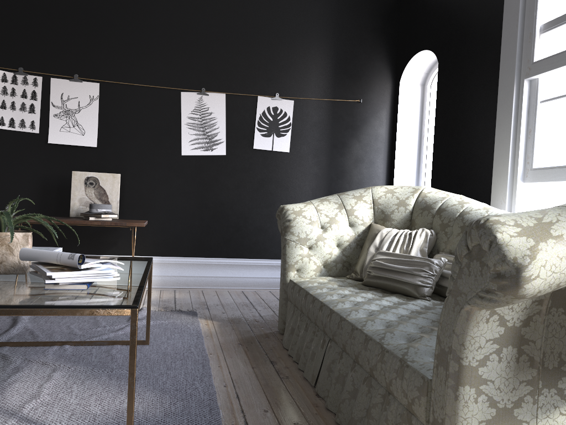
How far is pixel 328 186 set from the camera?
18.2 feet

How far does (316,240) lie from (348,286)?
22.3 inches

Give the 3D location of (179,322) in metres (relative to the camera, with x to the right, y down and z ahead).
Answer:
(-0.78, 0.76, 3.72)

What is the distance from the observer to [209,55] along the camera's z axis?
5174mm

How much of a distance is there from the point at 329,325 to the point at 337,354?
17 centimetres

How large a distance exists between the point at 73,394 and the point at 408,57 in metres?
4.69

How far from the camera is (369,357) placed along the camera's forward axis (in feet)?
6.54

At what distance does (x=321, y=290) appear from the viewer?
2987mm

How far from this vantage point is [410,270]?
281 cm

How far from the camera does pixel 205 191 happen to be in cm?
523

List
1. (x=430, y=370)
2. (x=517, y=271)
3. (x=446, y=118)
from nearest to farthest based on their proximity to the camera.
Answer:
(x=517, y=271) → (x=430, y=370) → (x=446, y=118)

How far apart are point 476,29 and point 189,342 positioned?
3.46 meters

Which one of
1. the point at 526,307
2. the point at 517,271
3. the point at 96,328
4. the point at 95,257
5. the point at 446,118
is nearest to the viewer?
the point at 517,271

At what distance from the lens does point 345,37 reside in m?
5.50

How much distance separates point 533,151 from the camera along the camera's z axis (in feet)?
11.1

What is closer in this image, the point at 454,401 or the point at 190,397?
the point at 454,401

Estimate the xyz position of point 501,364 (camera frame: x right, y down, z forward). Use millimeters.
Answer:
(617, 402, 1383)

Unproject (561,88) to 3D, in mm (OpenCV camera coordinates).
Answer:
(1814, -873, 3194)

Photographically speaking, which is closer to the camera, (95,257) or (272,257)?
(95,257)

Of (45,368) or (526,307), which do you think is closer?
(526,307)

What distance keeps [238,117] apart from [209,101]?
35cm

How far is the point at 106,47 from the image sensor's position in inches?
195

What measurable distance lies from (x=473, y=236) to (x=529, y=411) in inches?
22.0
